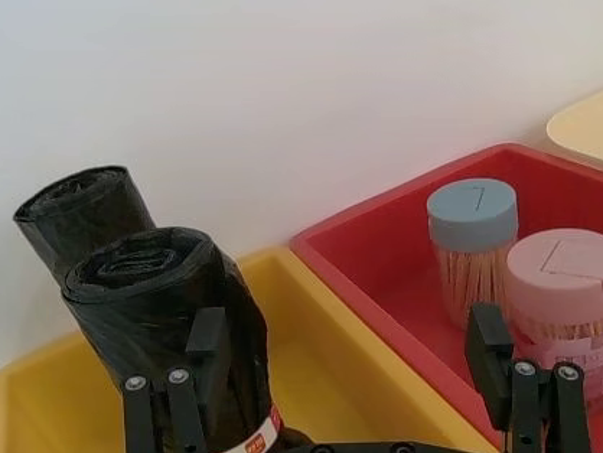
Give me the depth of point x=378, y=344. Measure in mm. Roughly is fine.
255 mm.
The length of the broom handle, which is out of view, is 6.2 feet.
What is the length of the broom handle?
The broom handle is 6.2 feet long.
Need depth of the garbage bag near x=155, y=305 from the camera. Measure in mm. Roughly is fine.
158 mm.
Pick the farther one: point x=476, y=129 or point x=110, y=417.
Point x=476, y=129.
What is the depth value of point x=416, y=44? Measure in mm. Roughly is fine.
362 mm.
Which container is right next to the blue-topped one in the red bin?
The pink-topped container
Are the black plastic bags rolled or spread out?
Rolled
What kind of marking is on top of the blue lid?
A thin, dark angled line
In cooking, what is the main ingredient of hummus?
Chickpeas
